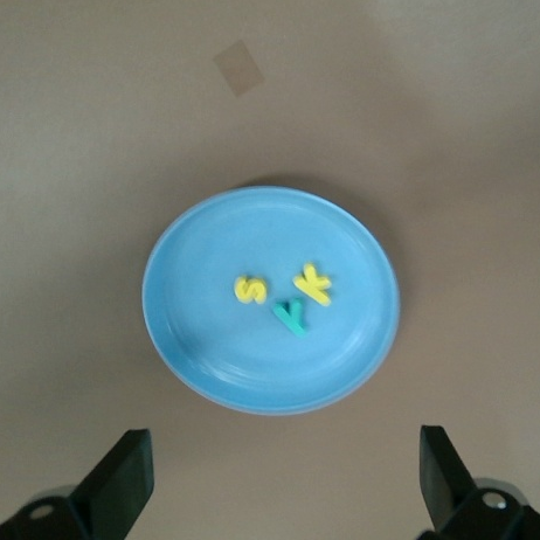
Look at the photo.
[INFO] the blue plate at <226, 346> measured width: 20 cm.
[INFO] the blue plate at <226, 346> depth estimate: 38 cm.
